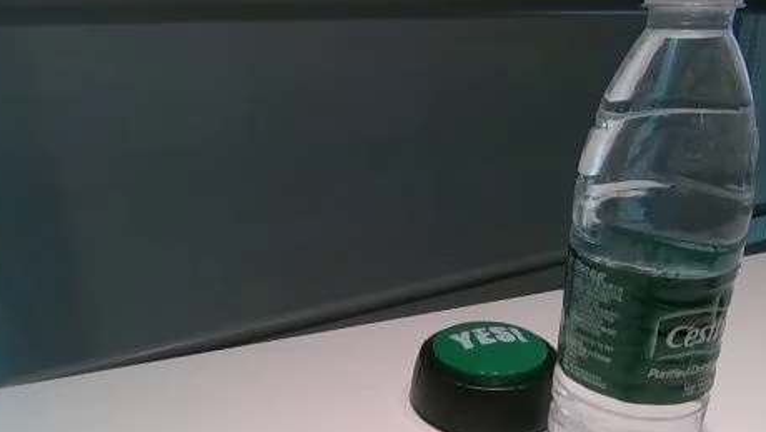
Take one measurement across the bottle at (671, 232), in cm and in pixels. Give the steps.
Physical size ~ 5.8 cm
Opposite edges: (573, 219), (743, 242)
Apparent size = sqrt((743 - 573)**2 + (242 - 219)**2) = 172 px
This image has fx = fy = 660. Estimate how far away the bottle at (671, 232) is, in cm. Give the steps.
Depth = focal length * physical size / apparent size = 660 * 5.8 / 172 = 22.3 cm
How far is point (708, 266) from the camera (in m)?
0.22
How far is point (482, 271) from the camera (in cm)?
88.3
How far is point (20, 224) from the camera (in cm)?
75.5
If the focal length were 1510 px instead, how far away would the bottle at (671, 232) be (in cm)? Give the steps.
Depth = focal length * physical size / apparent size = 1510 * 5.8 / 172 = 50.9 cm
